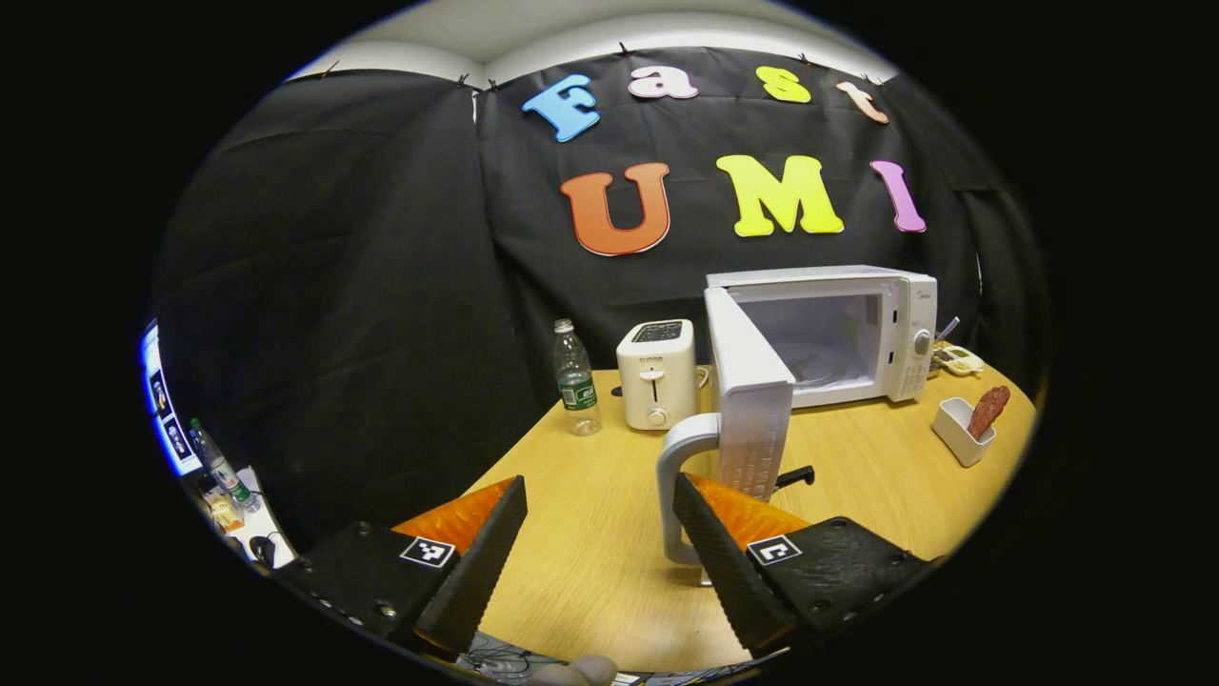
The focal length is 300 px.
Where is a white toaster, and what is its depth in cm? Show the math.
Position in the image: (658, 344)
Endpoints: (621, 378), (695, 372)
Apparent size = sqrt((695 - 621)^2 + (378 - 372)^2) = 74 px
True size: about 11.4 cm
Distance = focal length * true size / apparent size = 300 * 11.4 / 74 = 46.2 cm
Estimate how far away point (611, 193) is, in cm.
74.2
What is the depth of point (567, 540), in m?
0.273
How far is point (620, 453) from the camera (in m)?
0.438
